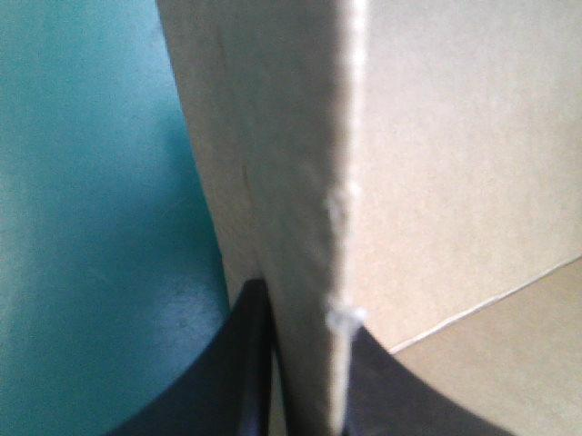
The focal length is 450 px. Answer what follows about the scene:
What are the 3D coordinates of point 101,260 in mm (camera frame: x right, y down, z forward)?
(-92, 32, 224)

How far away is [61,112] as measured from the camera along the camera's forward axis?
216 mm

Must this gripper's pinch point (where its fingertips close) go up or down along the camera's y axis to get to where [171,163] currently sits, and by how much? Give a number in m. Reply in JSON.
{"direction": "up", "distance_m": 0.048}

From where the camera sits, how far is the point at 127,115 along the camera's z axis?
22.5 centimetres

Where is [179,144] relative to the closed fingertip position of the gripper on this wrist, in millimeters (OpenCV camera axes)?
(-57, -58, 113)

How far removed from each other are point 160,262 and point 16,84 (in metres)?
0.107

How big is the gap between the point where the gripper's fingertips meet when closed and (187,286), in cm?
12.9

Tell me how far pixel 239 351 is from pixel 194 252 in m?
0.160

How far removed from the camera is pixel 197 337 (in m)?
0.239

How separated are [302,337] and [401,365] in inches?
0.69

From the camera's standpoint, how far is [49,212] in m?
0.217

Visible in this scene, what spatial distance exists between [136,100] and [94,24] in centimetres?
4.0

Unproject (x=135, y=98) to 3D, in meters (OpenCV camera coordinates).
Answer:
(-0.076, -0.049, 0.226)

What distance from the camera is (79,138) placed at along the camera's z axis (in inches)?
8.62

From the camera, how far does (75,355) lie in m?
0.223

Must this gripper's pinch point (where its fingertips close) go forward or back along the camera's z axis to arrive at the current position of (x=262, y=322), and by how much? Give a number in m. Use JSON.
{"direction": "back", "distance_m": 0.026}

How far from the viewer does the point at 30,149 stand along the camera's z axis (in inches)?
8.38

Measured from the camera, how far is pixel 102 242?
8.83 inches

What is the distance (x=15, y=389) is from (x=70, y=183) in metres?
0.101

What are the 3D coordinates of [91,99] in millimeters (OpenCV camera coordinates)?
(-95, -47, 220)

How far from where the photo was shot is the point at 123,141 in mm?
224

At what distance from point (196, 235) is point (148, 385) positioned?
0.264ft
